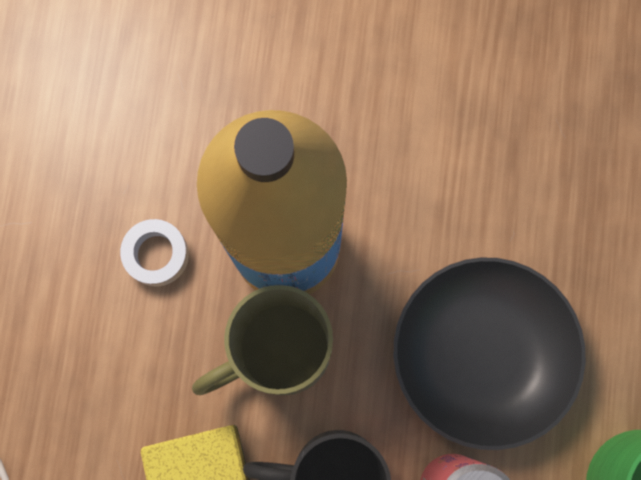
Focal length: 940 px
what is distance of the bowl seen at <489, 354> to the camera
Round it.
Looks like 0.76 m.
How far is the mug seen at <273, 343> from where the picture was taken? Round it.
It's roughly 0.76 m from the lens.
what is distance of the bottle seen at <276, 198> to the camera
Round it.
Close to 0.50 m.
